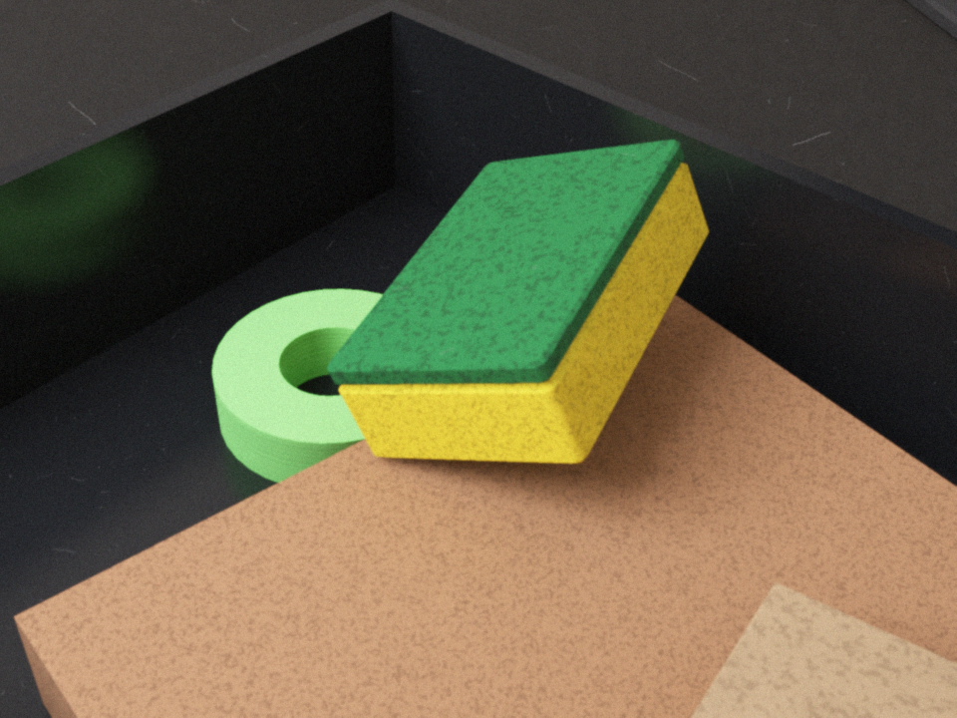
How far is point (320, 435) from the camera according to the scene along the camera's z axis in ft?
1.16

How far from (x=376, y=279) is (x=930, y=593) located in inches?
8.65

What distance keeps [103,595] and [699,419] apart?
0.16m

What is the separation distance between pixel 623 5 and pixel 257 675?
1.457 ft

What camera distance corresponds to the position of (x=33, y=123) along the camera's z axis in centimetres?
52.2

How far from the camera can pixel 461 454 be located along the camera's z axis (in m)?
0.30

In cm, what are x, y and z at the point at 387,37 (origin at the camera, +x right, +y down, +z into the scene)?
(-3.2, -11.4, 44.5)

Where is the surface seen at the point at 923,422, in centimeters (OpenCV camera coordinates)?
(13.2, 1.9, 37.2)

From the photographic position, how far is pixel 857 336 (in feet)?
1.22

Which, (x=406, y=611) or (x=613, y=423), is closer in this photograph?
(x=406, y=611)

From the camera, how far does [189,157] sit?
398 millimetres

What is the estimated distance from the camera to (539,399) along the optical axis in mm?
280

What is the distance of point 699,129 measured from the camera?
1.254 ft

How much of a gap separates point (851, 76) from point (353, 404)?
0.36 metres

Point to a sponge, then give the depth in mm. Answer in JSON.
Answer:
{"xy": [525, 308], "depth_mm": 294}

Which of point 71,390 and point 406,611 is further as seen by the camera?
point 71,390

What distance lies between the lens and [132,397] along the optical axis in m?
0.39

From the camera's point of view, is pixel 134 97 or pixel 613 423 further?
pixel 134 97
